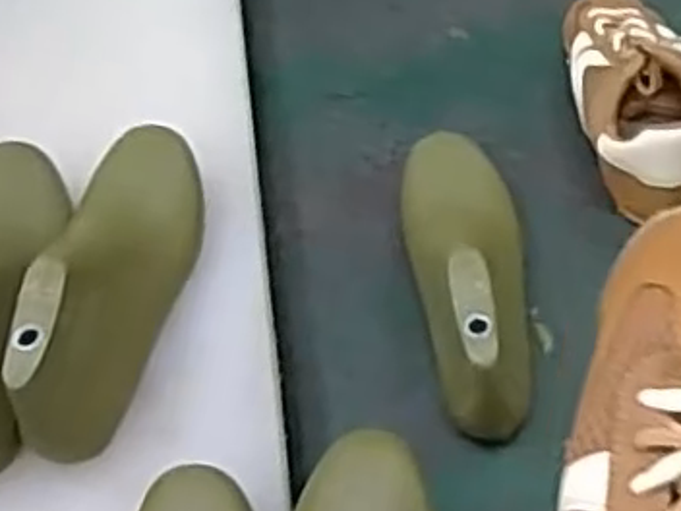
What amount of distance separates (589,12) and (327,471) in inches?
16.67

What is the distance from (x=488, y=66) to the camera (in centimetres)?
84.0

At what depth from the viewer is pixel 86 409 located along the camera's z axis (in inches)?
24.40

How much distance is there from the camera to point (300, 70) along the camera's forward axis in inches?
34.01

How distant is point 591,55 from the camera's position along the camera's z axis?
77.4cm

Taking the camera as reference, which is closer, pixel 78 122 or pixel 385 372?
pixel 385 372

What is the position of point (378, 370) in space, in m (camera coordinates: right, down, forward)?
(0.024, 0.073, 0.692)

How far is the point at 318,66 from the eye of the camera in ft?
2.839

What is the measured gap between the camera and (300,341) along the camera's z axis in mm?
720

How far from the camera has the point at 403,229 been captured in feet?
2.358

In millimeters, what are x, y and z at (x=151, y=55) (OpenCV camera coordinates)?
(-135, -146, 830)

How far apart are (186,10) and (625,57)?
0.347 meters

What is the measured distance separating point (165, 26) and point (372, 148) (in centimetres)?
18.6

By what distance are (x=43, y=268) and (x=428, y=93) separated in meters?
0.349

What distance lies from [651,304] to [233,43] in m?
0.605

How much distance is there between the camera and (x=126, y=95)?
0.791 m

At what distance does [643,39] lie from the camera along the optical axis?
2.459 ft

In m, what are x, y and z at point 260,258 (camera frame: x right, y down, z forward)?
(-0.050, 0.002, 0.708)

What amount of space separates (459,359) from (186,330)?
0.167 meters
